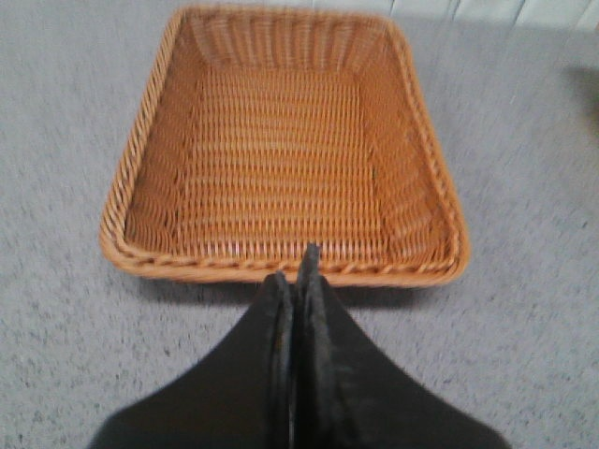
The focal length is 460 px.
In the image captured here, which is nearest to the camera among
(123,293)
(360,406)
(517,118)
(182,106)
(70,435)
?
(360,406)

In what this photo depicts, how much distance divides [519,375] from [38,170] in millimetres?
418

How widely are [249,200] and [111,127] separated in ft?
0.556

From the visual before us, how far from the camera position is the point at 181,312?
1.080 ft

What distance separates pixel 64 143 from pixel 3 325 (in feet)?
0.591

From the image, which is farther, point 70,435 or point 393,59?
point 393,59

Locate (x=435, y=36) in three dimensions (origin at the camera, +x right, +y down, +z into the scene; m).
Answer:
(0.183, -0.227, 0.626)

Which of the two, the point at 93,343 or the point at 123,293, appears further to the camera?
the point at 123,293

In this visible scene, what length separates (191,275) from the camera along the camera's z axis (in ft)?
0.901

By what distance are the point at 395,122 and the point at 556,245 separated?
0.177 m

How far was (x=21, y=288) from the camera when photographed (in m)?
0.331

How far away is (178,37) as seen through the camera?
0.454 meters

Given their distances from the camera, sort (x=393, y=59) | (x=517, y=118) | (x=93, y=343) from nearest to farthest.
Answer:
(x=93, y=343), (x=393, y=59), (x=517, y=118)

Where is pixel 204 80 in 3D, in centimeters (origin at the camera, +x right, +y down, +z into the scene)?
(-10.2, -13.1, 49.1)

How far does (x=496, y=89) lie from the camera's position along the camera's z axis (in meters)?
0.554

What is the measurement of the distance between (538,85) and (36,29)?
0.607 meters

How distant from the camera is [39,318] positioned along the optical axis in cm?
31.9

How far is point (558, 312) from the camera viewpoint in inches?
14.17

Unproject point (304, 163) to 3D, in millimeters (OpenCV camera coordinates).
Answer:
(4, -37, 419)

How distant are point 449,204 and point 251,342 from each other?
0.278m

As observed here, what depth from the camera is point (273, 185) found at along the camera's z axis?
1.302ft

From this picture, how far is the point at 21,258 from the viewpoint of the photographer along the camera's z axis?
0.347 metres
